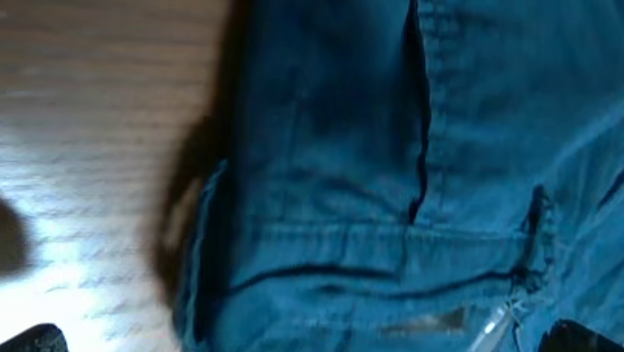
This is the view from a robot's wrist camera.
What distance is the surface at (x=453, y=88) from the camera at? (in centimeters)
14.4 cm
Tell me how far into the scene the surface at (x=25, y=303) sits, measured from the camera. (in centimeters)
10.7 cm
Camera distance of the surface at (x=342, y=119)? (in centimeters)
12.8 cm
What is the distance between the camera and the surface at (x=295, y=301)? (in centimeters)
12.8 cm
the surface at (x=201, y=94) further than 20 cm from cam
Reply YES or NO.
NO
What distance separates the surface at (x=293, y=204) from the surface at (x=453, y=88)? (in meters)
0.059 m
